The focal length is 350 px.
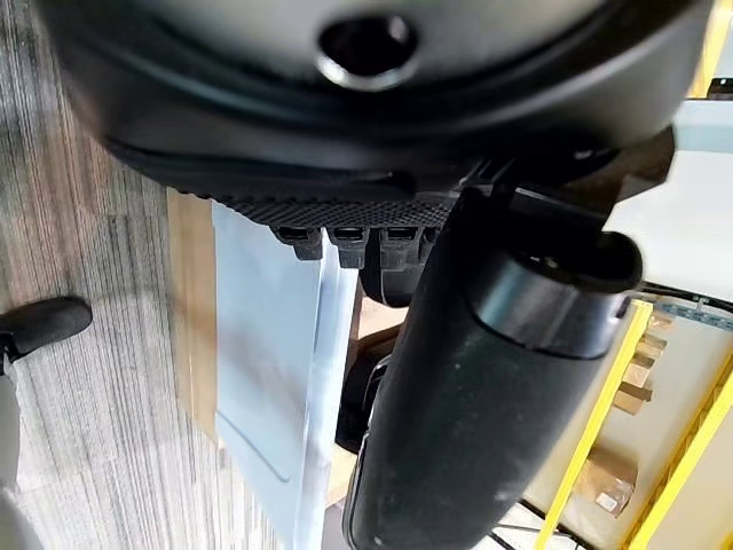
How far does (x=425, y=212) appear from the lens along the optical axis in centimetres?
9.0

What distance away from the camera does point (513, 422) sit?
6.3 centimetres

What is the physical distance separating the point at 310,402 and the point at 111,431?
1.842ft

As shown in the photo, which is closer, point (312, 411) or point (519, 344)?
point (519, 344)

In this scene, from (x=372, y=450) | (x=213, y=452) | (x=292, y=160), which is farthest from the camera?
(x=213, y=452)

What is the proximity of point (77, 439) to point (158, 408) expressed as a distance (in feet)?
0.422

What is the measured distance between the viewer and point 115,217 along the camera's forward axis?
544mm

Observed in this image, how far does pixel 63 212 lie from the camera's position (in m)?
0.501

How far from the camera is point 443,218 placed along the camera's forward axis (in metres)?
0.096

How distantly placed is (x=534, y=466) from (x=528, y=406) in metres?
0.017

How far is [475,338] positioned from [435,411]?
18mm

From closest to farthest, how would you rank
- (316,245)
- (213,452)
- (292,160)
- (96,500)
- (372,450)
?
(292,160), (372,450), (316,245), (96,500), (213,452)

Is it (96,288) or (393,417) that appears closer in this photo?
(393,417)

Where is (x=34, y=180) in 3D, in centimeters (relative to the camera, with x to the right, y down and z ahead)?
(-47.6, -14.8, 47.0)

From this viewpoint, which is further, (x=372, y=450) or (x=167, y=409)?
(x=167, y=409)

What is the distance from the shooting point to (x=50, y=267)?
51.3cm

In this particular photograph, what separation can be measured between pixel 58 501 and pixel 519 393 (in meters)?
0.914

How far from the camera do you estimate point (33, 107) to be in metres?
0.445

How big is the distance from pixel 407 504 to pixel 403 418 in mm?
23

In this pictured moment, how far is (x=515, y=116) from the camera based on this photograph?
4.6cm

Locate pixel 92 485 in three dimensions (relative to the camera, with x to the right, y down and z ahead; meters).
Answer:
(-0.552, 0.372, 0.656)

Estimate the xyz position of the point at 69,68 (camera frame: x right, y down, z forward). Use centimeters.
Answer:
(-4.1, -2.9, 4.5)

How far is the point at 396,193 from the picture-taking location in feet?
0.208
